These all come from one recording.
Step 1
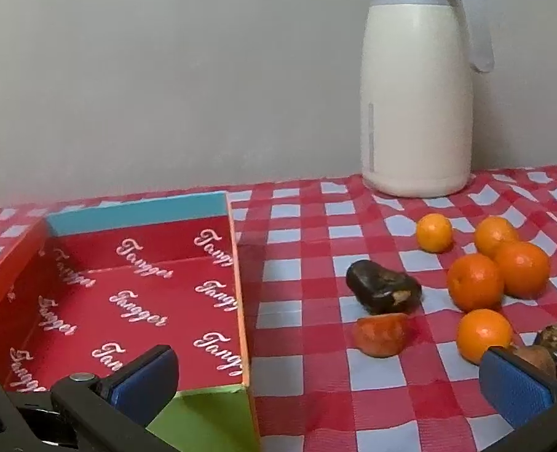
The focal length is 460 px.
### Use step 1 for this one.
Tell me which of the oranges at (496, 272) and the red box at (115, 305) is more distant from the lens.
red box

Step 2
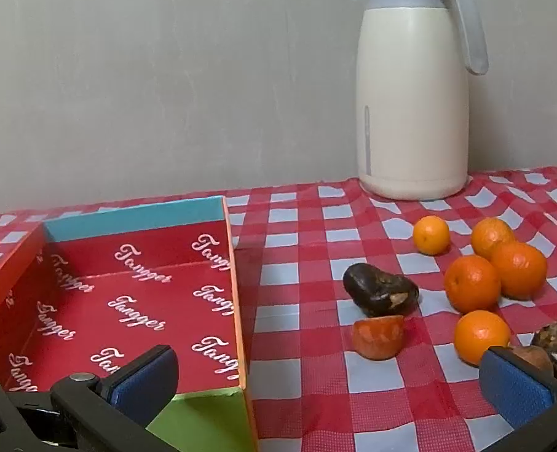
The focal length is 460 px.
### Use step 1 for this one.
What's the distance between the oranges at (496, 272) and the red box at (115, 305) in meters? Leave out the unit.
0.272

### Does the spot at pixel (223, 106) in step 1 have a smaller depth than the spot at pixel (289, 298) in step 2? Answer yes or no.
No.

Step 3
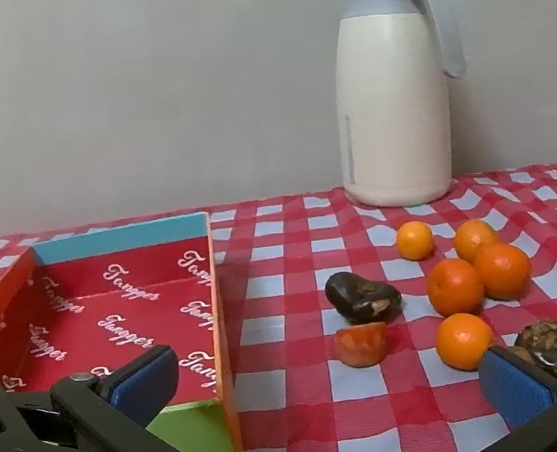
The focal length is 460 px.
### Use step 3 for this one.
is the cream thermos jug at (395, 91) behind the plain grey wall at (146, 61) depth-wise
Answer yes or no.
No.

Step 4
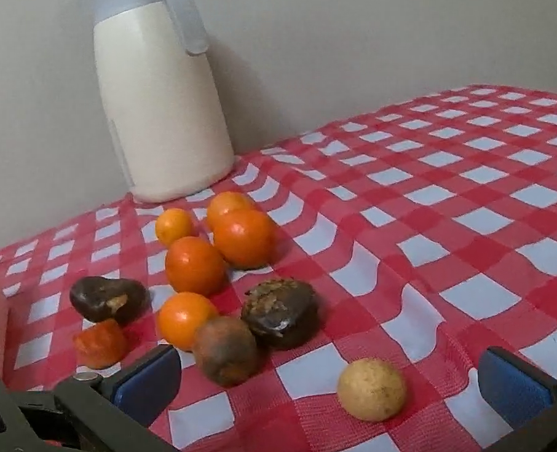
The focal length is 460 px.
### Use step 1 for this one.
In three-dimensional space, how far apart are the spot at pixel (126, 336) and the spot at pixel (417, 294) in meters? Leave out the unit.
0.195

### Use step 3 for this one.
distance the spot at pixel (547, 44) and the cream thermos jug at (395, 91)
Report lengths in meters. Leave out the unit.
0.309

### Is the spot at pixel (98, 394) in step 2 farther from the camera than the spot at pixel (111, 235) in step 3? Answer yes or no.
No.

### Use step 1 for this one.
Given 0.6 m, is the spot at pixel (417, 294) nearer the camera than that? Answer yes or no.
Yes.

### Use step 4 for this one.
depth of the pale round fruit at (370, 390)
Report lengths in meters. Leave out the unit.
0.158

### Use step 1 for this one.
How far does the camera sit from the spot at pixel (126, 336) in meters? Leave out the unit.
0.291

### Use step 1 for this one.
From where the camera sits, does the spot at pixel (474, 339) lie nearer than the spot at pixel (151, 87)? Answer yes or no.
Yes.

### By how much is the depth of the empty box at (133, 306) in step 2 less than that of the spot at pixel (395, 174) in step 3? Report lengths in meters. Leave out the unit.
0.143

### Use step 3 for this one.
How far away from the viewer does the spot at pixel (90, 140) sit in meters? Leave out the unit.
0.604

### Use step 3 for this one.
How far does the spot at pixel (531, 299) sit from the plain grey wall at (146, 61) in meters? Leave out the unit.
0.527

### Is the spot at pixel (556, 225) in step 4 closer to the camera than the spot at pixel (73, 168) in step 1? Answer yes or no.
Yes.

